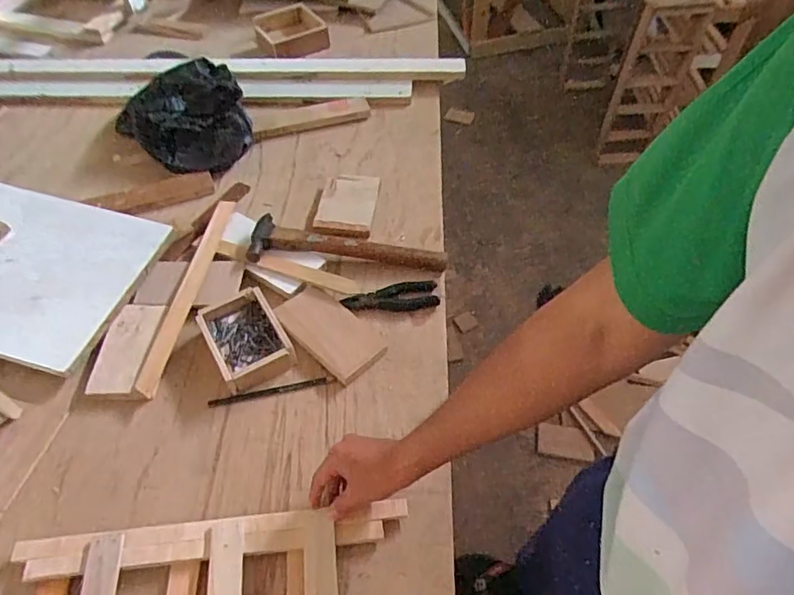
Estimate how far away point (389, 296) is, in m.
0.794
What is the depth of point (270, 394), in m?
0.712
